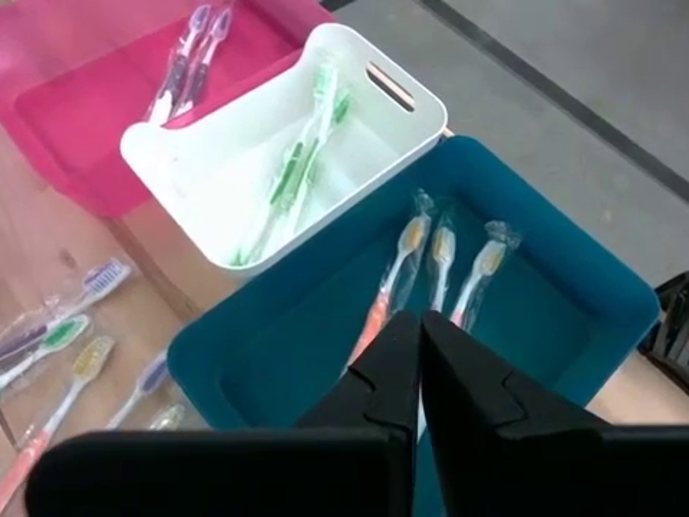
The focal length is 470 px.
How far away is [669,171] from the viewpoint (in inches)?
56.83

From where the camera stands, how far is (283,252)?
0.28m

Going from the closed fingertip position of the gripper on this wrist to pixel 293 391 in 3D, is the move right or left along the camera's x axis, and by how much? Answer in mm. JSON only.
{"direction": "left", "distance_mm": 54}

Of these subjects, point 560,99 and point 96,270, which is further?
point 560,99

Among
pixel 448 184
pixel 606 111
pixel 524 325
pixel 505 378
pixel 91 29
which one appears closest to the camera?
pixel 505 378

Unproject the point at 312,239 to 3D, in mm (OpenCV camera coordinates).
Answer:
(-20, -12, 298)

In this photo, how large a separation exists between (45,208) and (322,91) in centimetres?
23.7

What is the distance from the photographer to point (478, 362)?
3.01 inches

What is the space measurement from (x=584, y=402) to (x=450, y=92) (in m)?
1.49

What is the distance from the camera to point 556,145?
1478mm

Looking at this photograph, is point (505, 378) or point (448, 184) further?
point (448, 184)

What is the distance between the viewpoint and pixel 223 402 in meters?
0.31

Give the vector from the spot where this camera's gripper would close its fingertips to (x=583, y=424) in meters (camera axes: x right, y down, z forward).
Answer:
(0.009, 0.002, -0.054)

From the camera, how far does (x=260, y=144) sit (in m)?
0.41

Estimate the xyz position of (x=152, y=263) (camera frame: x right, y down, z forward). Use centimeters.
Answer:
(-14.3, 0.4, 36.6)

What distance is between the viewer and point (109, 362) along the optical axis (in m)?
0.33

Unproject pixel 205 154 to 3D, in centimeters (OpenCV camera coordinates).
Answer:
(-10.8, -8.1, 37.8)

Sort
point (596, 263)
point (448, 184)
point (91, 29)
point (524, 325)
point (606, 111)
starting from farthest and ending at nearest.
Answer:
point (606, 111)
point (91, 29)
point (448, 184)
point (524, 325)
point (596, 263)

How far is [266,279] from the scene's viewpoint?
11.59 inches

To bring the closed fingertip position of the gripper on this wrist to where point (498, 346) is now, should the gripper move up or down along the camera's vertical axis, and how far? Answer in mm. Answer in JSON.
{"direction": "down", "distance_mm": 45}

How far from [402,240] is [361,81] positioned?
0.14 meters

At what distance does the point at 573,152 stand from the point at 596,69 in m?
0.44

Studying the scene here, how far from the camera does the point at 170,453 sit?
37 millimetres

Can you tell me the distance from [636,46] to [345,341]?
78.43 inches

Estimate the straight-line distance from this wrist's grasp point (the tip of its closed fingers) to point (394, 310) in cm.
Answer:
23.1

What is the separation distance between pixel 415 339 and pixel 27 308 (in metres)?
0.35

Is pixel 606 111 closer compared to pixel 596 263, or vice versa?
pixel 596 263
